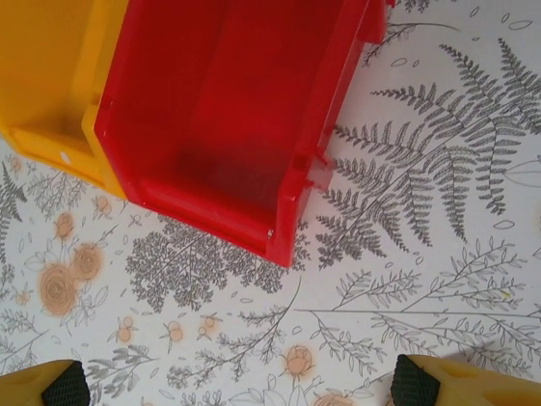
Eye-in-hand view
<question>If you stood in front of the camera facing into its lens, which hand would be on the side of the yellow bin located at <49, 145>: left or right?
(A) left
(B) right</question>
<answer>(B) right</answer>
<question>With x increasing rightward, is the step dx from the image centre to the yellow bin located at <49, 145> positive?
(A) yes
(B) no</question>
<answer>(B) no</answer>
